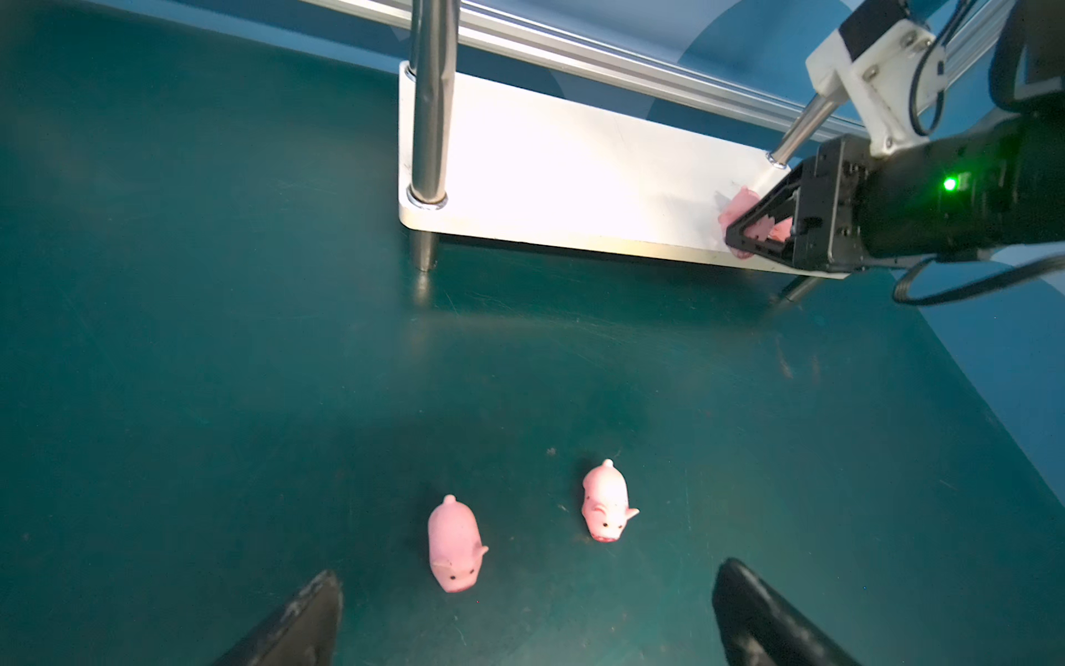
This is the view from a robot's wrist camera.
Prompt: would the metal post seen at [793, 140] travel farther from the camera or closer to it on its way to the pink pig seen at [456, 551]?
Response: closer

Prompt: Estimate the width of the pink pig seen at [456, 551]: is it below 2in? Yes or no?
Response: yes

Prompt: Determine whether the pink pig seen at [456, 551] is down or up from the metal post seen at [793, 140] in the image.
Response: down

Prompt: Going by the photo, to move the metal post seen at [793, 140] to where the pink pig seen at [456, 551] is, would you go right or left?
Response: left

